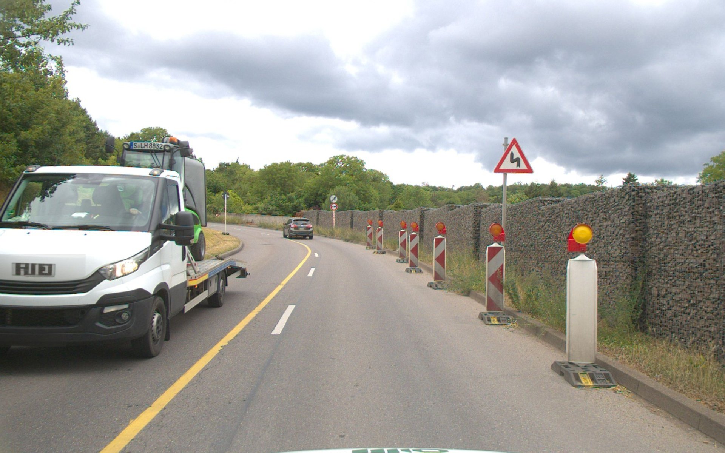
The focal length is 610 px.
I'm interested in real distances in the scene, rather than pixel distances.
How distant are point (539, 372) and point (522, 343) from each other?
148 centimetres

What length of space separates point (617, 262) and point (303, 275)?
10.4 m

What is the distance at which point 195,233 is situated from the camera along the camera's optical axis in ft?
25.0

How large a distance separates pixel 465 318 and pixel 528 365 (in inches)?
138

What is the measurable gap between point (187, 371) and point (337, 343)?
6.93 ft

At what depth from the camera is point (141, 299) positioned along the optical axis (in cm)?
695

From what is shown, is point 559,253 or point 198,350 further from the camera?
point 559,253

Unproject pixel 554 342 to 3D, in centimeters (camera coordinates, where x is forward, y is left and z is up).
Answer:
(803, -246, -151)

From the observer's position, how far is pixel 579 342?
6.34 metres

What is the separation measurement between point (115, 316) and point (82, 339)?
42 cm

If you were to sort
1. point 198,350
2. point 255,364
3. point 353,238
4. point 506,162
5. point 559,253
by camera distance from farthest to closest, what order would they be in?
point 353,238 > point 506,162 > point 559,253 > point 198,350 > point 255,364

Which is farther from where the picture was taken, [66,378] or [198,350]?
[198,350]

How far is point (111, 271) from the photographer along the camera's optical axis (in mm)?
6772

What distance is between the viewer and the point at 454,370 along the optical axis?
6.55 metres

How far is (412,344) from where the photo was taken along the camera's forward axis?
25.8 feet

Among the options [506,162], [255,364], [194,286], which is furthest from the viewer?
[506,162]

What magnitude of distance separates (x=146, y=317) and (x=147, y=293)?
26cm

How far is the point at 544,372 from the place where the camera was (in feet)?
21.7

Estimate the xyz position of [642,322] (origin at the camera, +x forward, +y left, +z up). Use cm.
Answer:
(817, -367, -127)

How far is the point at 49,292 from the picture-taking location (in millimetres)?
6356

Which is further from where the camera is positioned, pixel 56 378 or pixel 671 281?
pixel 671 281

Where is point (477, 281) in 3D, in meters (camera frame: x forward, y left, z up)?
(13.72, -2.45, -1.26)

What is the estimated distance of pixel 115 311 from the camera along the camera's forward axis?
22.0ft
